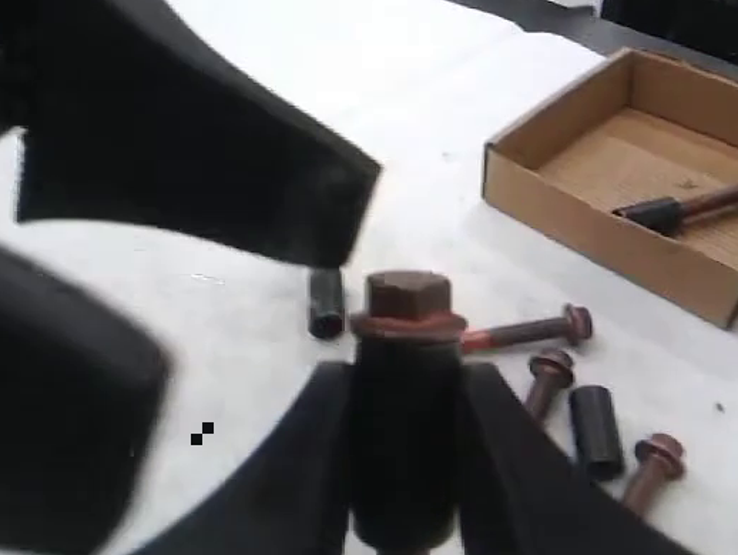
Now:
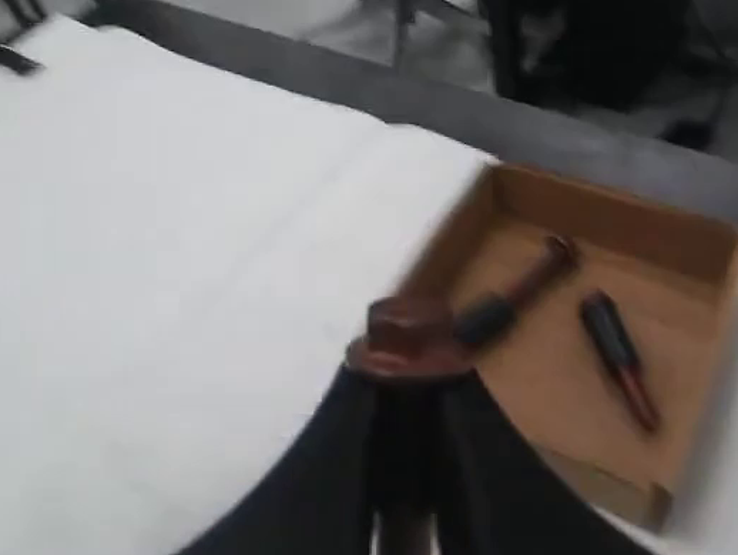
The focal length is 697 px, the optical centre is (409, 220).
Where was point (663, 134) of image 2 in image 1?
out of view
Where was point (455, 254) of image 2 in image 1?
[582, 118]
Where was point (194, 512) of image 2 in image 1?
hidden
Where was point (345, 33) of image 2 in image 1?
hidden
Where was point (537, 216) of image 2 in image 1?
[662, 110]
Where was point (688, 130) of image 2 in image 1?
out of view
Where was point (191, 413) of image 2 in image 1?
hidden
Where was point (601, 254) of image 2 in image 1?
[720, 149]
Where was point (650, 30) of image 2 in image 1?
out of view
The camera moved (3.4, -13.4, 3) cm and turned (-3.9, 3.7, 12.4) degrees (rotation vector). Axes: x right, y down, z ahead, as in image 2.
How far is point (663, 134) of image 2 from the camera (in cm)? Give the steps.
Same point in image 1: out of view, so can't triangulate
Estimated depth ~ 155.8 cm
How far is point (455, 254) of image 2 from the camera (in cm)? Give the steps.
Same point in image 1: (582, 118)
Lens distortion: small
Corrected for the turn = (582, 118) rotated by (3.9, -3.7, -12.4) degrees = (506, 41)
Disparity in y = 41 - 254 = -213 px
Pixels from centre = 41 - 220 = -179 px
Depth = (focal length * move down - pixels from centre * move ahead) / disparity = (697 * (-13.4) - (-179) * 3) / (-213) = (-9339.8 - (-537)) / (-213) = -8802.8 / (-213) = 41.3 cm
